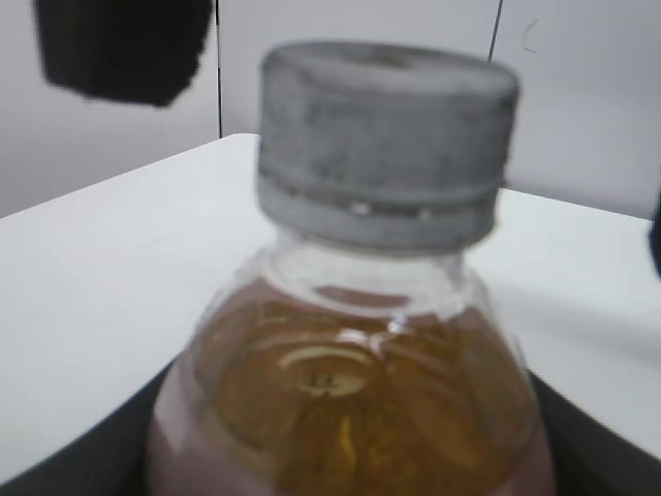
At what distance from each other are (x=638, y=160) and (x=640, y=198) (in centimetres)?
4.3

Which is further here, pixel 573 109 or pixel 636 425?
pixel 573 109

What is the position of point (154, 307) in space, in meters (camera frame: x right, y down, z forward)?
(-0.118, 0.051, 0.341)

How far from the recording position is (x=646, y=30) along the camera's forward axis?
0.493 meters

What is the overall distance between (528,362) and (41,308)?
312mm

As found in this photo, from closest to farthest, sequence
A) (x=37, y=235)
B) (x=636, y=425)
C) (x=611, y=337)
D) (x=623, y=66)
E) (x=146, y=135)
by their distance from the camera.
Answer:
(x=636, y=425) < (x=611, y=337) < (x=37, y=235) < (x=623, y=66) < (x=146, y=135)

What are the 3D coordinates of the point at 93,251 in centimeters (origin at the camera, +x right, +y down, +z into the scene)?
(-18.6, 1.6, 40.1)

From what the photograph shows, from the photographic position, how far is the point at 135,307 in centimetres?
34.0

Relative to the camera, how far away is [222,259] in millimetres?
405

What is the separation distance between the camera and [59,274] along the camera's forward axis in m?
0.369

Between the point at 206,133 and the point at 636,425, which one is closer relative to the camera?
the point at 636,425

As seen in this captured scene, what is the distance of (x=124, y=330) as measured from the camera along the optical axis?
0.318 m

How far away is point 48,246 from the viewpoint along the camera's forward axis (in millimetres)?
401

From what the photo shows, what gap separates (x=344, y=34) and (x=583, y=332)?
45.4cm

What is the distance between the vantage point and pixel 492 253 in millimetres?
447

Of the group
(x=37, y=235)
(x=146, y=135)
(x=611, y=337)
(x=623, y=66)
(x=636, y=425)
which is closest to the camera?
(x=636, y=425)

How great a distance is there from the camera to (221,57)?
0.748 m

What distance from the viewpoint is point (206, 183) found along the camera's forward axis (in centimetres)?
54.4

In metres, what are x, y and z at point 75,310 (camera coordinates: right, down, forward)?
(-0.165, 0.052, 0.332)

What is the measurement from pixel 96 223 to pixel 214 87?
1.285ft

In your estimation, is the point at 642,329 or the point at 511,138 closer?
the point at 642,329

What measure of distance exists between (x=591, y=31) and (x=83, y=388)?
54.1 centimetres

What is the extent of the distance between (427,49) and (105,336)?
46.6 cm
